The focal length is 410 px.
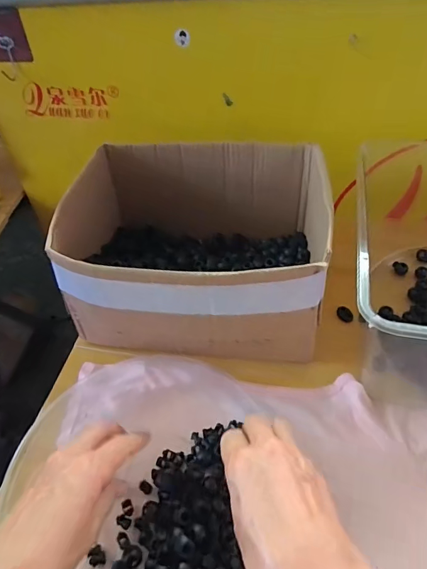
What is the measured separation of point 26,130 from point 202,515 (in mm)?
598

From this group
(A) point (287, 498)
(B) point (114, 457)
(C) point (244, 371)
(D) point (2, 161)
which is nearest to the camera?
(A) point (287, 498)

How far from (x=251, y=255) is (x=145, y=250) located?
5.31 inches

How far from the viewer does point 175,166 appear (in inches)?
20.76

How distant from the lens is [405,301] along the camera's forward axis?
488 mm

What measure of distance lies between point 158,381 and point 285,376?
137mm

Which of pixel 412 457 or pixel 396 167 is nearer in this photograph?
pixel 412 457

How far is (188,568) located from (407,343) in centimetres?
28.9

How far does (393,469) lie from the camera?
36.7cm

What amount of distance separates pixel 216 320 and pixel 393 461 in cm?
20.1

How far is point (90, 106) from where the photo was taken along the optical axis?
1.876 ft

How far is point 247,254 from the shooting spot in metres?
0.52

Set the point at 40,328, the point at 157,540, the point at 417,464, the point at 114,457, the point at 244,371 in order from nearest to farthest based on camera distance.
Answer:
the point at 114,457, the point at 157,540, the point at 417,464, the point at 244,371, the point at 40,328

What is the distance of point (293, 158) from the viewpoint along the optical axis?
49.9 cm

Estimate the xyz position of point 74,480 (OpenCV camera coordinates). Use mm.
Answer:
(-89, 126, 262)

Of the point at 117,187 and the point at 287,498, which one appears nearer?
the point at 287,498

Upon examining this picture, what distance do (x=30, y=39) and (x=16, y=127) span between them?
14.8 centimetres

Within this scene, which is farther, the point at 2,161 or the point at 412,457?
the point at 2,161

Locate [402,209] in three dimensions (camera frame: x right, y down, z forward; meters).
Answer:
(0.276, -0.110, 0.595)

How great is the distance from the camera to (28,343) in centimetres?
109.2

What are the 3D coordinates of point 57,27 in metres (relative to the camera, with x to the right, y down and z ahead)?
(-0.202, -0.333, 0.513)

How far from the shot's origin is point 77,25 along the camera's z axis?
1.680ft

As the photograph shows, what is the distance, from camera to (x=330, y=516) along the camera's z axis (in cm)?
23.6
